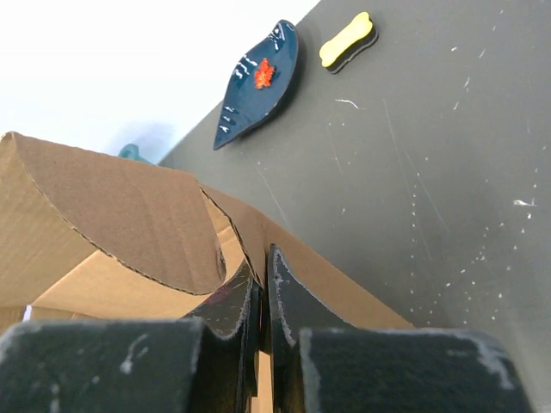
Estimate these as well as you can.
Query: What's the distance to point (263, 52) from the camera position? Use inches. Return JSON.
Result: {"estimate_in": 20.6}
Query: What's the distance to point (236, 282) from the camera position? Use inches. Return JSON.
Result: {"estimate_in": 4.1}
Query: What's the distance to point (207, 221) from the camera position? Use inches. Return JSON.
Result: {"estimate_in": 4.7}
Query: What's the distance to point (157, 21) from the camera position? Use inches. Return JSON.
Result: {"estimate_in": 20.2}
